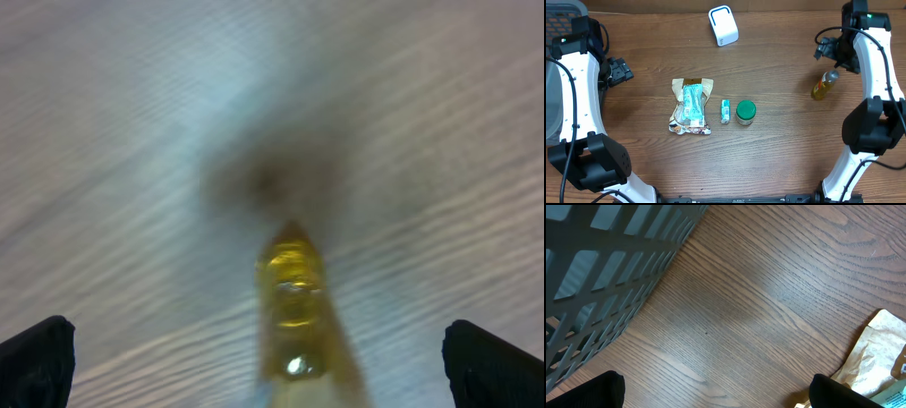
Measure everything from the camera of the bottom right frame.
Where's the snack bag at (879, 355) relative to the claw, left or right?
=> right
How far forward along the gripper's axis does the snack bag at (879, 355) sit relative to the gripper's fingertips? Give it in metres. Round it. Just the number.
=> 0.12
